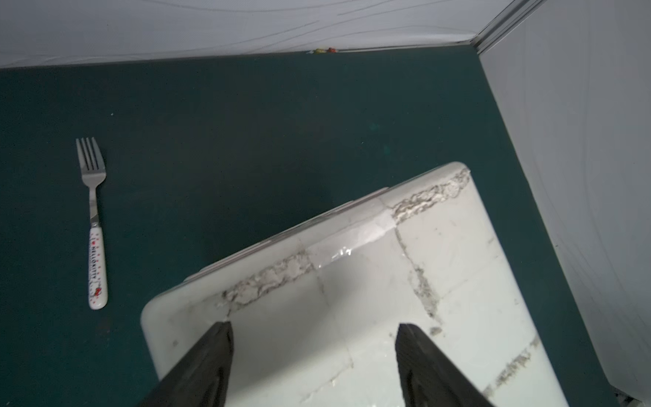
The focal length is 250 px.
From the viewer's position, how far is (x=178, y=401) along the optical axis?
2.45 inches

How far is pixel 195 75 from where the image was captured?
1.118ft

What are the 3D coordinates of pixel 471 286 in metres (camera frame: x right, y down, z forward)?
(0.083, 0.044, 0.146)

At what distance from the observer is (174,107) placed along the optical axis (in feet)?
1.063

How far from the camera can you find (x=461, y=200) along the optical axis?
15.1cm

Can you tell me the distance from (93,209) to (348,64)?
413 millimetres

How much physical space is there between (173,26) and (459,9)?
18.69 inches

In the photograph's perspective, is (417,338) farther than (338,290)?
No

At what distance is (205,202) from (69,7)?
0.233 metres

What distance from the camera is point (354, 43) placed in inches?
17.03

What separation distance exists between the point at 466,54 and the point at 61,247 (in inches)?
28.69

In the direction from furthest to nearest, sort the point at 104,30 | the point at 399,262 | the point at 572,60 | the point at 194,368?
the point at 572,60 > the point at 104,30 > the point at 399,262 > the point at 194,368

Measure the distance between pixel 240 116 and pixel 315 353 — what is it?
319 mm

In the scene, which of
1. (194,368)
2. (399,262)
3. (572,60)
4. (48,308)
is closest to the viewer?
(194,368)

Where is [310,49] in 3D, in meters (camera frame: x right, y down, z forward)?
(-0.026, -0.239, 0.407)

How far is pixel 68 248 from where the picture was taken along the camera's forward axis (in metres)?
0.262

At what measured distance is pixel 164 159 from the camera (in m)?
0.308

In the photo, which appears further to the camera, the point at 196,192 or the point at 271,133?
the point at 271,133

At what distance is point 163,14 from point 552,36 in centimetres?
65.0

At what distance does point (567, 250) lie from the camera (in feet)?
1.767

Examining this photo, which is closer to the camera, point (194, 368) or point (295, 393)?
point (194, 368)

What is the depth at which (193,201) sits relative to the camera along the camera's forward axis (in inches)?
12.19

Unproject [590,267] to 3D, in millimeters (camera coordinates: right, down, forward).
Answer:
(521, 118, 512)
